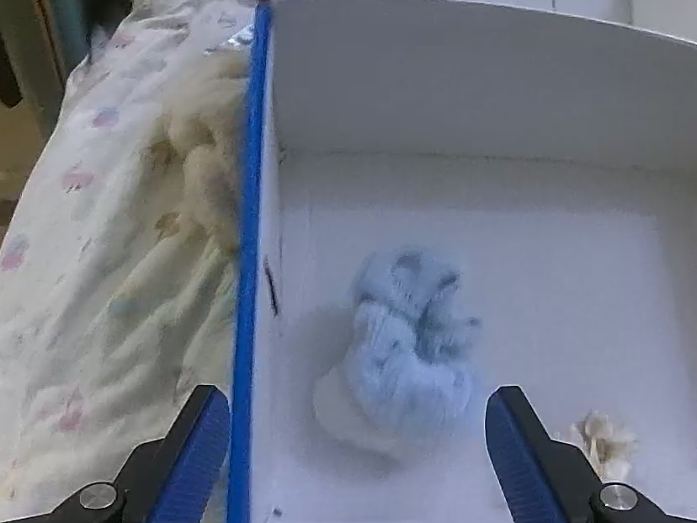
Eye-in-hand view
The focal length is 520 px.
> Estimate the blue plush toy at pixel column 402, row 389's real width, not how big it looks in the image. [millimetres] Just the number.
60
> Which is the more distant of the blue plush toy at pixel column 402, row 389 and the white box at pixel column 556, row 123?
white box
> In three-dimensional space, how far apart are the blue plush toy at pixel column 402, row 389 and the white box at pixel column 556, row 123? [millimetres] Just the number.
190
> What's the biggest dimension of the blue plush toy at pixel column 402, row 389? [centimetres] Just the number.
9.5
